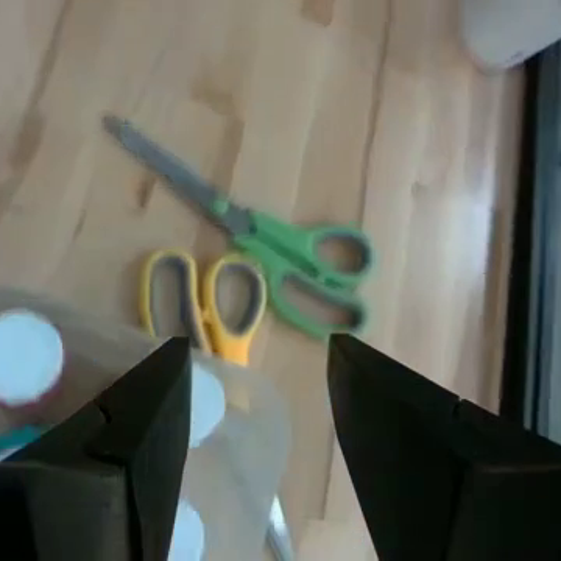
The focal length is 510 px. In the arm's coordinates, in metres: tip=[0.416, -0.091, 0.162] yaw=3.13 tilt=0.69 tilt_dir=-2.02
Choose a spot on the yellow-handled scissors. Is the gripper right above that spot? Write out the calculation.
Yellow-handled scissors: pixel (218, 337)
Where the gripper would land: (130, 390)
Error right in the picture: about 0.046 m
Error up in the picture: about 0.030 m
Picture right, in the arm's axes = (cos(yaw), sin(yaw)) = (cos(3.13), sin(3.13)) = (-1.000, 0.012)
Picture up, in the arm's axes = (-sin(yaw), cos(yaw)) = (-0.012, -1.000)
Move = error right * picture right + error up * picture up = 0.046 * (-1.000, 0.012) + 0.030 * (-0.012, -1.000) = (-0.046, -0.029) m
Goal = tip + move = (0.416, -0.091) + (-0.046, -0.029) = (0.370, -0.120) m
Length of the move = sqrt((-0.046)^2 + (-0.029)^2) = 0.054 m
Lined up (within 0.02 m)? 0.054 >= 0.02, so no
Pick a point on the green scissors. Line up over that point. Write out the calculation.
Green scissors: pixel (281, 243)
Where the gripper would land: (130, 390)
Error right in the picture: about 0.083 m
Error up in the picture: about 0.087 m
Picture right, in the arm's axes = (cos(yaw), sin(yaw)) = (cos(3.13), sin(3.13)) = (-1.000, 0.012)
Picture up, in the arm's axes = (-sin(yaw), cos(yaw)) = (-0.012, -1.000)
Move = error right * picture right + error up * picture up = 0.083 * (-1.000, 0.012) + 0.087 * (-0.012, -1.000) = (-0.084, -0.086) m
Goal = tip + move = (0.416, -0.091) + (-0.084, -0.086) = (0.332, -0.177) m
Length of the move = sqrt((-0.084)^2 + (-0.086)^2) = 0.120 m
Lined up before the move (within 0.02 m)? 0.120 >= 0.02, so no
